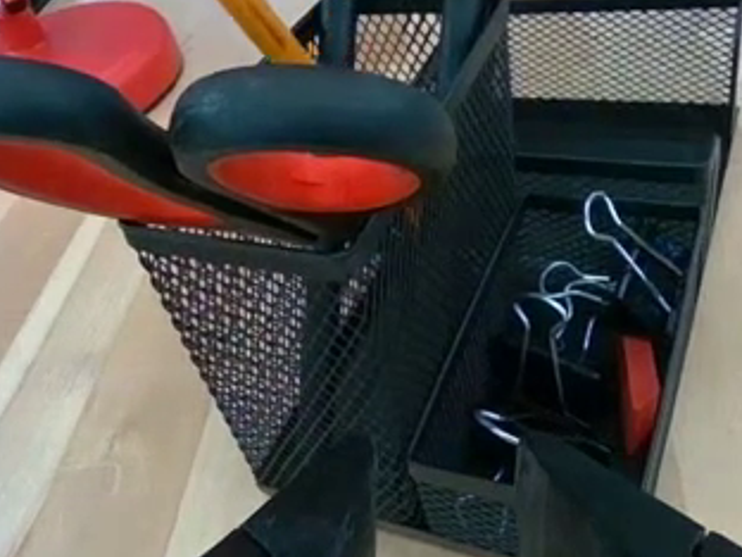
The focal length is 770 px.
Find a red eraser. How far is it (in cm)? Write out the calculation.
Location: (638, 393)
Edges: (639, 336), (639, 453)
Size in the image = 453 - 336 = 117 px
Real size ≈ 3.2 cm
Distance from the camera = focal length * real size / size in the image = 770 * 3.2 / 117 = 21.1 cm
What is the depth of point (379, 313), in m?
0.16
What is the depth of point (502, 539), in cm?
18.0
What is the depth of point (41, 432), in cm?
25.7
